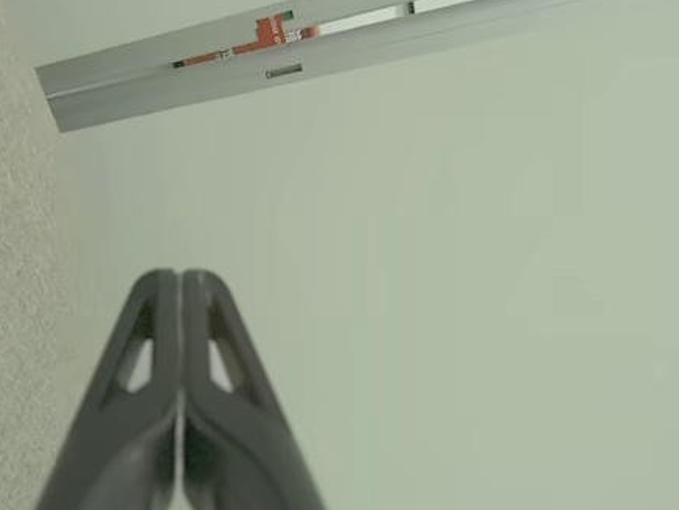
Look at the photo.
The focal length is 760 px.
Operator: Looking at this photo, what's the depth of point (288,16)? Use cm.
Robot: Roughly 71.6 centimeters.
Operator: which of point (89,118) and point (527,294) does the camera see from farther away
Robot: Point (527,294) lies farther out.
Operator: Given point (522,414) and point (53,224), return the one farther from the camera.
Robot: Point (522,414), I'd say.
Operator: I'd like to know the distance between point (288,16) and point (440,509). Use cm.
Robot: 74.1 centimeters
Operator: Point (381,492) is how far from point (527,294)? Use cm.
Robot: That's roughly 37.6 centimeters.
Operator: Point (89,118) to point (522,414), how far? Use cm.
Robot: That's roughly 65.2 centimeters.
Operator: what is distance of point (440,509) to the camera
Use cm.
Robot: Depth: 113.2 centimeters.
